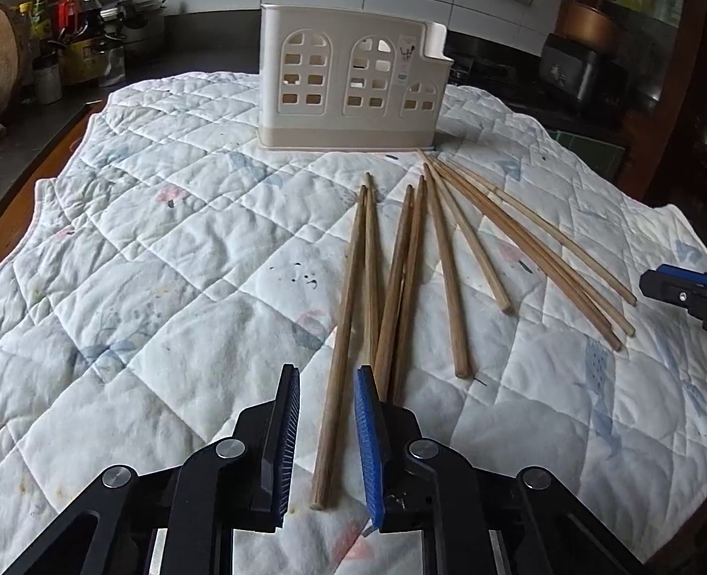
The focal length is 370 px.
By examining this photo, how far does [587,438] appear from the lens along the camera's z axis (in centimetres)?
16.3

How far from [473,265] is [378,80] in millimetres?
200

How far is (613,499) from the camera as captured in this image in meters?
0.136

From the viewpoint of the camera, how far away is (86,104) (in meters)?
0.501

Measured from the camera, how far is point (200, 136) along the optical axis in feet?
1.156

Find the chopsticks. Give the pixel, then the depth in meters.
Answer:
(448, 267), 0.238 meters

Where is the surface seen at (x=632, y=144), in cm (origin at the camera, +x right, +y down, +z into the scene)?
(100.0, -49.5, 97.9)

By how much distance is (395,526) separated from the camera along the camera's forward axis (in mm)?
66

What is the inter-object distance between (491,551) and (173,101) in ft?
1.852

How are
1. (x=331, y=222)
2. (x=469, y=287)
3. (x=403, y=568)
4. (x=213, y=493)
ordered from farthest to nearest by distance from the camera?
1. (x=331, y=222)
2. (x=469, y=287)
3. (x=403, y=568)
4. (x=213, y=493)

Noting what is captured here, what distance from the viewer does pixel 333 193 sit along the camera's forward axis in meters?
0.292

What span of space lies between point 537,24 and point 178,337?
1.672 metres

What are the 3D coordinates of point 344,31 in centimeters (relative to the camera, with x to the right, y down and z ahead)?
(-0.4, -22.2, 27.1)

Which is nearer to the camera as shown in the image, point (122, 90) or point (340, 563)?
point (340, 563)

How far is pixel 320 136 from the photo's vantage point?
0.343m

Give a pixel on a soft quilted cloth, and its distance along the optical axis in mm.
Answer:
(178, 279), 205 mm

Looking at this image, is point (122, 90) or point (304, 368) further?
point (122, 90)

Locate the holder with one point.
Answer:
(351, 79)

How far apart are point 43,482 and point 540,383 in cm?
25.6

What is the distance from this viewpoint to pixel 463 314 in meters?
0.217
